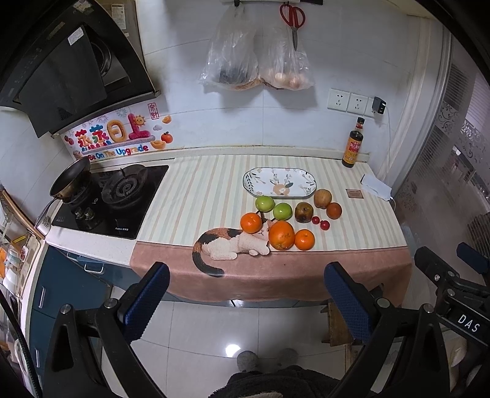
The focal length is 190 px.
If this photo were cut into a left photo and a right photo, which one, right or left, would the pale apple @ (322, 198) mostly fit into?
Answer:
right
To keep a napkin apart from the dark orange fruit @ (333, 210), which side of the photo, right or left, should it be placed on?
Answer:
left
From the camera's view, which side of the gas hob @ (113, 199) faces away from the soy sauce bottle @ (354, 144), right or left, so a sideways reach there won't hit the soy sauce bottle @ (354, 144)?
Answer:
left
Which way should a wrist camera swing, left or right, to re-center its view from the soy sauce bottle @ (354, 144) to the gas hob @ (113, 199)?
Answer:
left
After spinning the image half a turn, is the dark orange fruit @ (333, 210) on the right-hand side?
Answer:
no
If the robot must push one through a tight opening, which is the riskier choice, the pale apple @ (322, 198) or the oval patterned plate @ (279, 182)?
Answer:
the oval patterned plate
